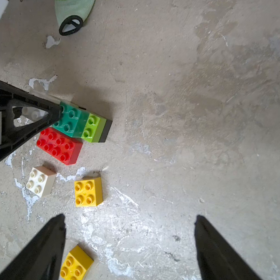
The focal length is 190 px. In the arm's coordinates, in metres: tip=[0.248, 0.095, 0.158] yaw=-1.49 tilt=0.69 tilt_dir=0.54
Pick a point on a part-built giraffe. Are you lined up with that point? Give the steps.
Part-built giraffe: pixel (80, 122)
Going straight down, the gripper lands at: (168, 181)
Error right in the image ≈ -0.102 m
Error up in the image ≈ 0.066 m
Image right, in the arm's axes = (cos(yaw), sin(yaw)) = (cos(-1.49), sin(-1.49)) = (0.081, -0.997)
Image up, in the arm's axes = (-sin(yaw), cos(yaw)) = (0.997, 0.081)
Move = error right · image right + error up · image up = -0.102 · (0.081, -0.997) + 0.066 · (0.997, 0.081) = (0.058, 0.107) m
New position = tip + move = (0.248, 0.095) + (0.058, 0.107) = (0.306, 0.202) m
Distance to move = √(0.058² + 0.107²) = 0.122 m
Lined up (within 0.02 m)? 0.122 ≥ 0.02, so no
